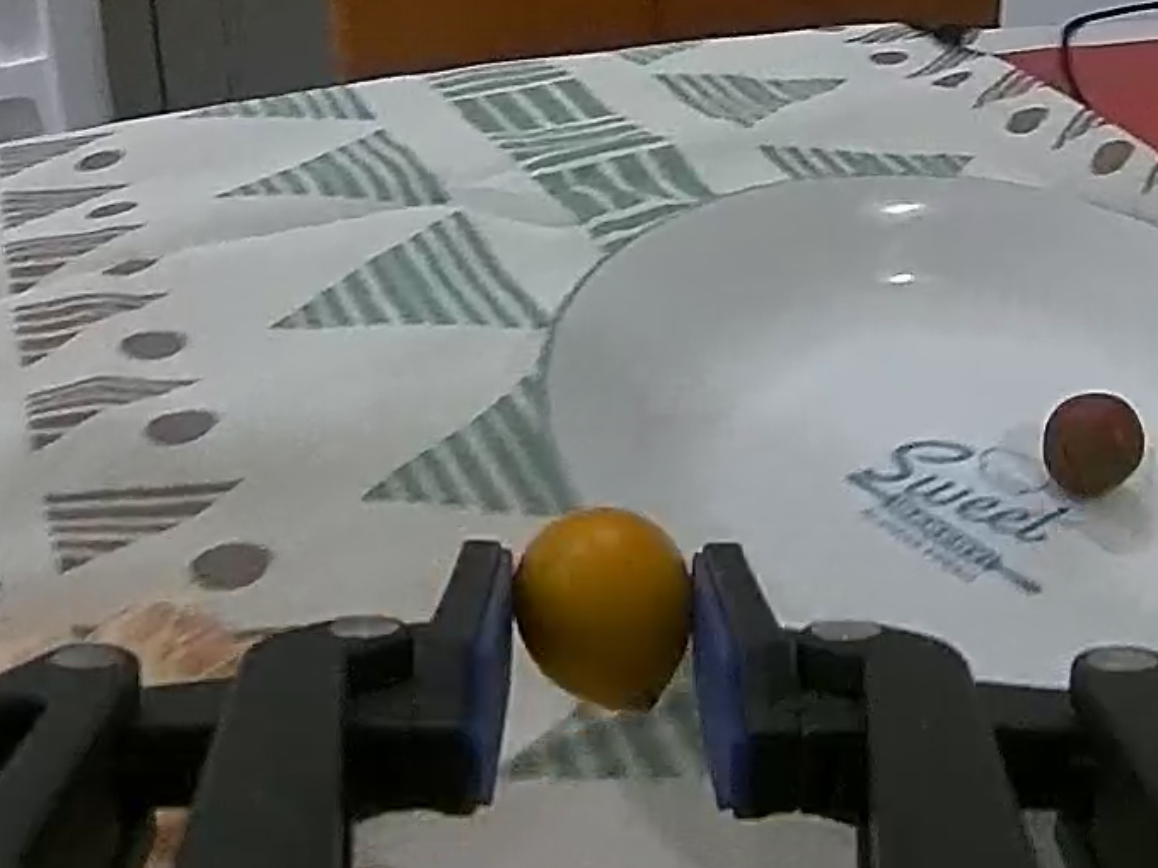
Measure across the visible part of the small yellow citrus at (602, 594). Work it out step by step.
Actual size ≈ 2.3 cm
Endpoints: (602, 509), (602, 705)
Apparent size = 705 − 509 = 196 px
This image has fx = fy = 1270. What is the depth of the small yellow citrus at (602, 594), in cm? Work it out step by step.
Depth = focal length × actual size ÷ apparent size = 1270 × 2.3 ÷ 196 = 14.9 cm
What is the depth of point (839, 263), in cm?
35.5
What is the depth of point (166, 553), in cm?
27.8
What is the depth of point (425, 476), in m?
0.30
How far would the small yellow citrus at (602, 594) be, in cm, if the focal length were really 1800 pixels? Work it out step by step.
Depth = focal length × actual size ÷ apparent size = 1800 × 2.3 ÷ 196 = 21.1 cm
